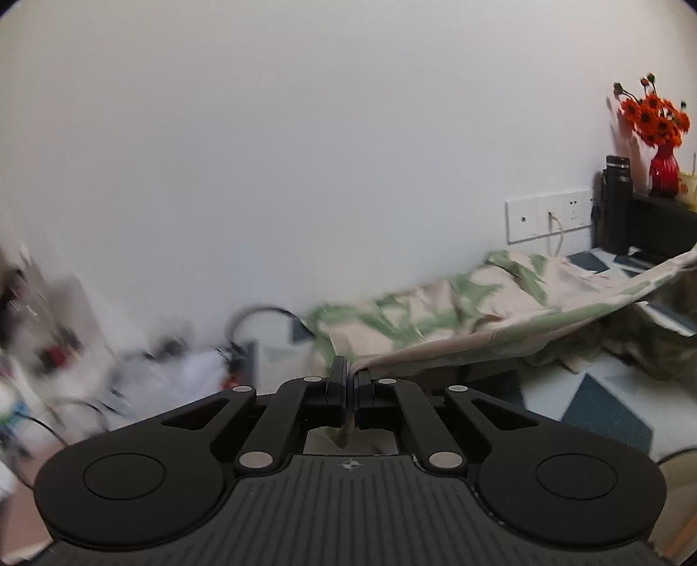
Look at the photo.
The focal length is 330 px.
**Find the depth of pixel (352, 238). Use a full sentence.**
From the lens, pixel (352, 238) is about 0.589 meters away.

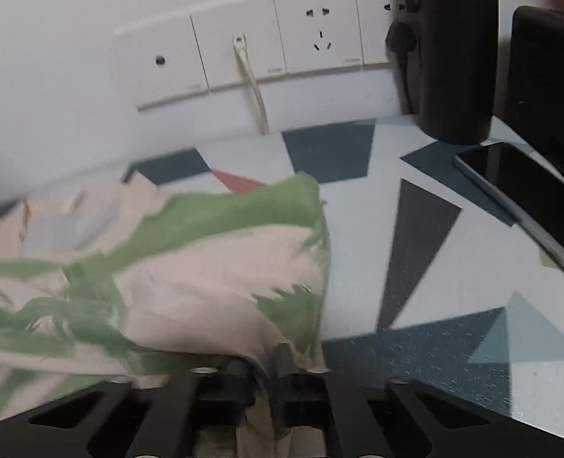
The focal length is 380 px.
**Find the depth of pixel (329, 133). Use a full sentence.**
From the lens, pixel (329, 133) is about 0.408 meters away.

